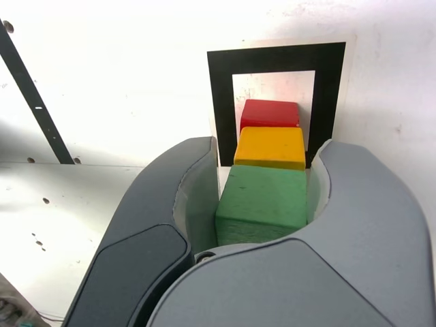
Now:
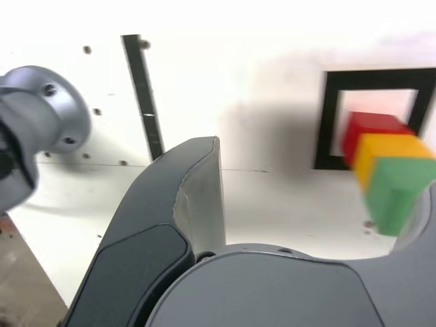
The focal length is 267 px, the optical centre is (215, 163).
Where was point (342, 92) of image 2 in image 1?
[234, 76]
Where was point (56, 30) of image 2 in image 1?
out of view
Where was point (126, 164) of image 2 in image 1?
[33, 161]
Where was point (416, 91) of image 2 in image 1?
[318, 73]
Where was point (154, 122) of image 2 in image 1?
[46, 115]
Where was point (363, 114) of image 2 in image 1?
[256, 103]
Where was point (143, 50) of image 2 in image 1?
[9, 34]
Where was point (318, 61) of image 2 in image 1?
[196, 39]
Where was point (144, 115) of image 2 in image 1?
[33, 108]
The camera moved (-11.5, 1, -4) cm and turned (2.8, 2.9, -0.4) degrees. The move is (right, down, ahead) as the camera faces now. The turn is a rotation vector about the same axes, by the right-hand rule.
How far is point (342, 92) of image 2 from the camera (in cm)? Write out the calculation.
In image 1: (234, 76)
Lens distortion: small
With the camera's turn undone = (234, 76) rotated by (-2.8, -2.9, 0.4) degrees = (221, 90)
Disparity in x = 221 - 342 = -121 px
Pixels from centre = 221 - 215 = 6 px
Depth = (focal length * move right - pixels from centre * move ahead) / disparity = (267 * (-11.5) - 6 * (-4)) / (-121) = (-3070.5 - (-24)) / (-121) = -3046.5 / (-121) = 25.2 cm
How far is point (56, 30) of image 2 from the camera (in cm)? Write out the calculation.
In image 1: out of view, so can't triangulate
Estimated depth ≈ 26.2 cm
